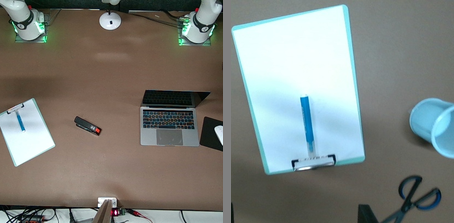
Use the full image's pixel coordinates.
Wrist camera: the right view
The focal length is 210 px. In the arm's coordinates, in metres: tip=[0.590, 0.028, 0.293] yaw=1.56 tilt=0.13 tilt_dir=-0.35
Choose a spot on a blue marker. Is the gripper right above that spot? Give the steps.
Blue marker: at (308, 119)
Spot straight below the gripper: (310, 130)
Error right in the image ≈ -0.005 m
Error up in the image ≈ 0.022 m
Image right, in the arm's axes = (cos(yaw), sin(yaw)) = (cos(1.56), sin(1.56)) = (0.011, 1.000)
Image up, in the arm's axes = (-sin(yaw), cos(yaw)) = (-1.000, 0.011)
Move = error right * image right + error up * image up = -0.005 * (0.011, 1.000) + 0.022 * (-1.000, 0.011) = (-0.022, -0.005) m
Target = tip + move = (0.590, 0.028) + (-0.022, -0.005) = (0.568, 0.023) m
Distance to move = sqrt((-0.022)^2 + (-0.005)^2) = 0.023 m
Lined up (within 0.02 m)? 0.023 >= 0.02, so no
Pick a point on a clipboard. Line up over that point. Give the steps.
Clipboard: at (299, 88)
Spot straight below the gripper: (310, 130)
Error right in the image ≈ -0.021 m
Error up in the image ≈ 0.084 m
Image right, in the arm's axes = (cos(yaw), sin(yaw)) = (cos(1.56), sin(1.56)) = (0.011, 1.000)
Image up, in the arm's axes = (-sin(yaw), cos(yaw)) = (-1.000, 0.011)
Move = error right * image right + error up * image up = -0.021 * (0.011, 1.000) + 0.084 * (-1.000, 0.011) = (-0.084, -0.020) m
Target = tip + move = (0.590, 0.028) + (-0.084, -0.020) = (0.506, 0.008) m
Distance to move = sqrt((-0.084)^2 + (-0.020)^2) = 0.086 m
Lined up before moving (within 0.02 m)? 0.086 >= 0.02, so no
